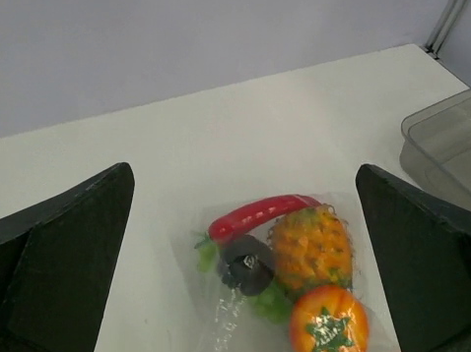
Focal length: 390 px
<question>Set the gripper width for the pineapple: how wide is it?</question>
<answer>91 millimetres.</answer>
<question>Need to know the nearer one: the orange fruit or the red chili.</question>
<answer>The orange fruit.</answer>
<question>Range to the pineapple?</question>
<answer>432 millimetres.</answer>
